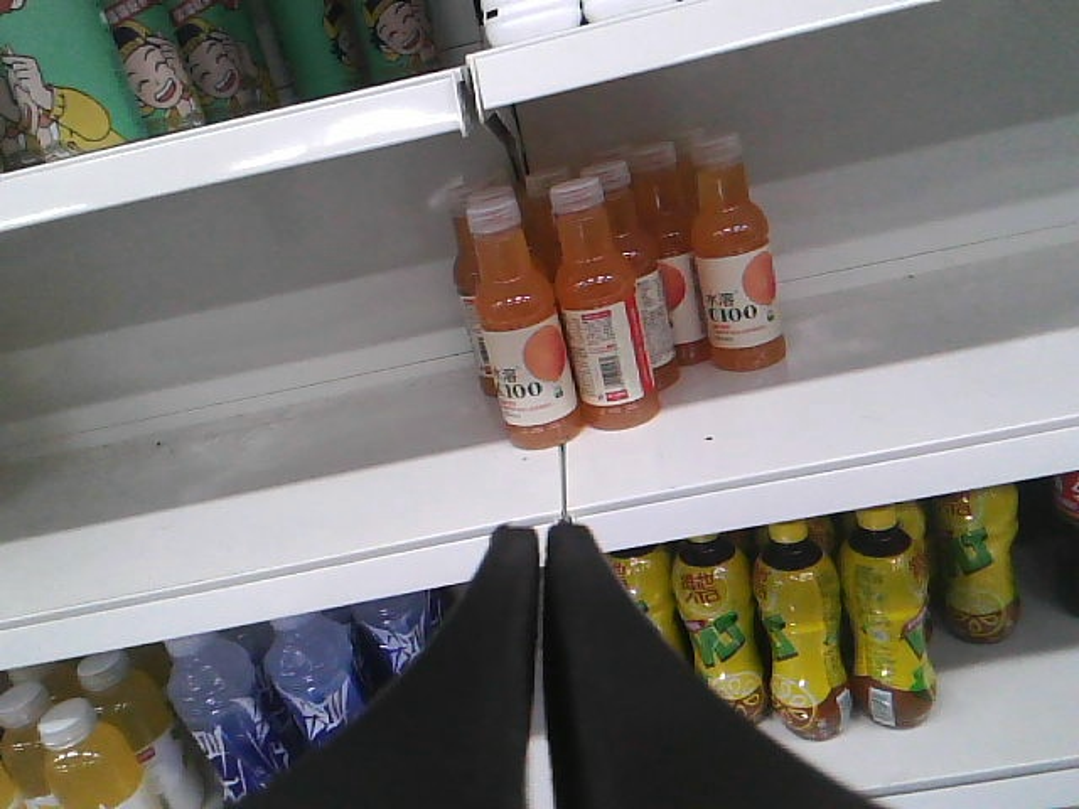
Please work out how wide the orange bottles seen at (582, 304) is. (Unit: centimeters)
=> Around 5.9 cm
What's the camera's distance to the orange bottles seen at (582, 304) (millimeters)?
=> Around 636 mm
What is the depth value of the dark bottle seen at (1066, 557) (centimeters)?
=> Around 76.6 cm
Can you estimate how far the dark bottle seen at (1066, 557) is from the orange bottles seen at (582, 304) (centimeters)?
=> Around 51.5 cm
